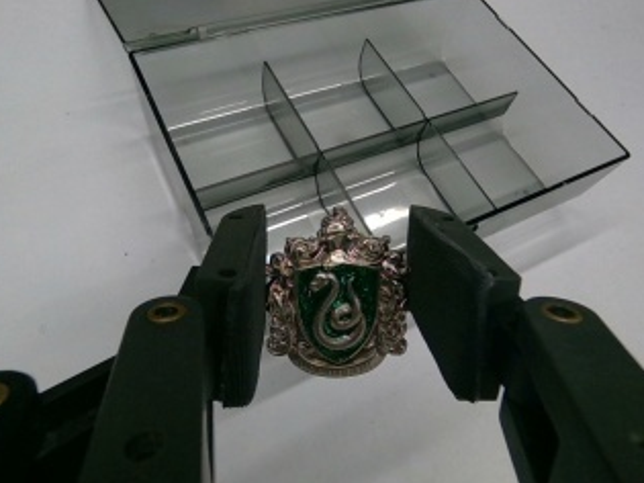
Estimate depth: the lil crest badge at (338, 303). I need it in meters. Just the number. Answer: 0.093
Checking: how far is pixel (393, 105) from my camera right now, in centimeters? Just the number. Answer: 23.1
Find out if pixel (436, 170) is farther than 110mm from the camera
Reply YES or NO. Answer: YES.
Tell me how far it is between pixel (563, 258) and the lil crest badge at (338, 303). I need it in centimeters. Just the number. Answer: 17.0
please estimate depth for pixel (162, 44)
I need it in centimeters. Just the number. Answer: 18.4
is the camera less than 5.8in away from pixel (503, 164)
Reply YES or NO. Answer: NO.
